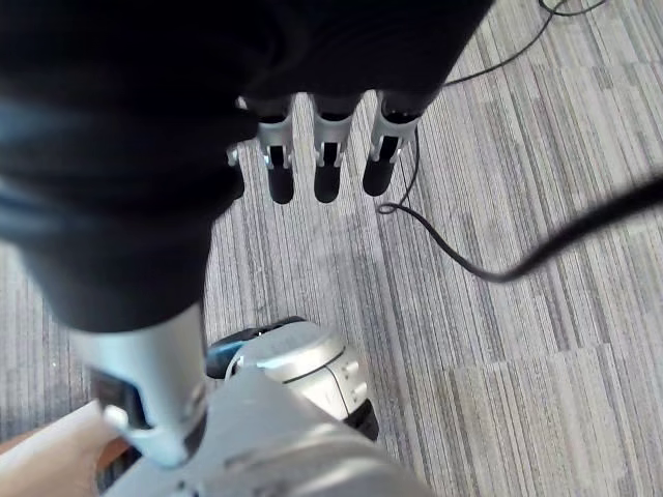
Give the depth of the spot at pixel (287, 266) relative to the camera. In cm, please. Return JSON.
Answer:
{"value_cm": 53.4}
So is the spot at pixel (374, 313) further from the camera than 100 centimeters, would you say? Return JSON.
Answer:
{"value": false}
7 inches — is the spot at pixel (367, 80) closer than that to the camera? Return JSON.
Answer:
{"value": true}
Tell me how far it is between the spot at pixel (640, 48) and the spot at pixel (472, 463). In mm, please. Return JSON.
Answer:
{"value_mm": 843}
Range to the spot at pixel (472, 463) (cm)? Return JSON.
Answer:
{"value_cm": 49.5}
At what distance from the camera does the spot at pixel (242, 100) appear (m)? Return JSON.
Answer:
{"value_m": 0.134}
